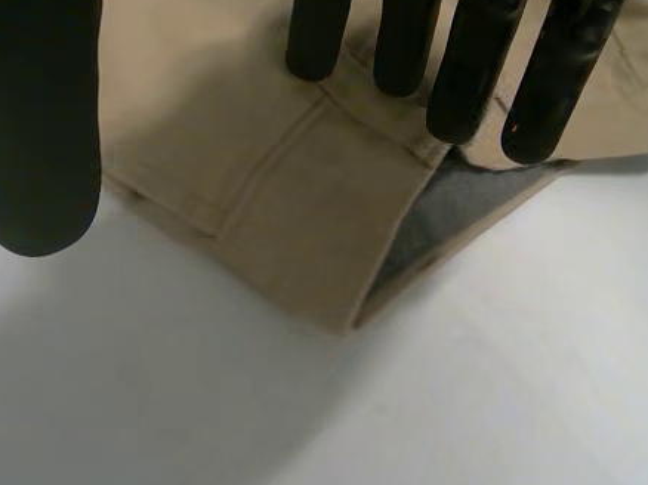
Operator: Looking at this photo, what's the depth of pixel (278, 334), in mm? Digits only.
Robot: 156
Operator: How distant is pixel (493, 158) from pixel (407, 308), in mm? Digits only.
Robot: 103
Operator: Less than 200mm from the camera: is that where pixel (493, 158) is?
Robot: No
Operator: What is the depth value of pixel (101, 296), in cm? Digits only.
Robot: 14.1
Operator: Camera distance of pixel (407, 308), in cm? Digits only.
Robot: 18.2
